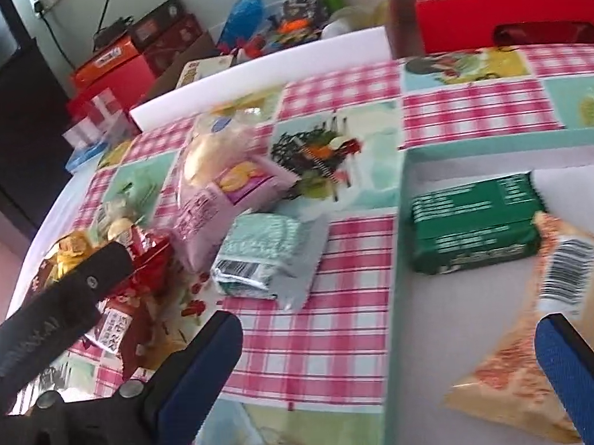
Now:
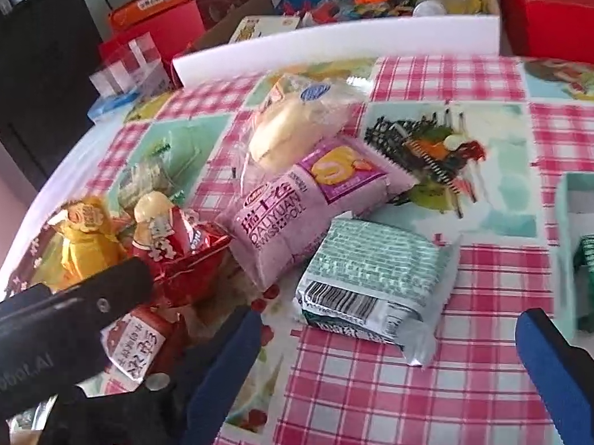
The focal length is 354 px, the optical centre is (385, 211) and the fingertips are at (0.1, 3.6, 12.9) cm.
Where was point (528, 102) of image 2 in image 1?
[402, 97]
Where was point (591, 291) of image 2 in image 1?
[416, 238]
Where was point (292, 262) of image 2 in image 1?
[213, 251]
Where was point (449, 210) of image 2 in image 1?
[328, 196]
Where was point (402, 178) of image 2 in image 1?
[287, 178]
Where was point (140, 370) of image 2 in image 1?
[116, 344]
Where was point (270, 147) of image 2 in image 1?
[195, 172]
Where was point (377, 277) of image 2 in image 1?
[259, 249]
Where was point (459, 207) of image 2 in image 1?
[336, 193]
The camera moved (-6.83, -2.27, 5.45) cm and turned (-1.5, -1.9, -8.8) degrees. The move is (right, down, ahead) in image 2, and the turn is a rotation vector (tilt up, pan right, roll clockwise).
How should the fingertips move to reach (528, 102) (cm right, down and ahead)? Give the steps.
Match in image 1: (402, 97)
Lens distortion: too large to triangulate
Depth ≈ 24.7 cm
Right of the camera ≈ 11.0 cm
Down from the camera ≈ -8.4 cm
From the fingertips = (right, down, depth) - fingertips = (11.0, -8.4, 24.7) - (0.1, 3.6, 12.9) = (10.9, -12.0, 11.8) cm
Would closing now pinch that exact spot? no
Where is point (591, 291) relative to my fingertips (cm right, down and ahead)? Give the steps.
Match in image 1: (416, 238)
Lens distortion: too large to triangulate
Depth ≈ 13.1 cm
Right of the camera ≈ 8.9 cm
Down from the camera ≈ 3.4 cm
From the fingertips = (right, down, depth) - fingertips = (8.9, 3.4, 13.1) - (0.1, 3.6, 12.9) = (8.8, -0.2, 0.2) cm
Would closing now pinch that exact spot? no
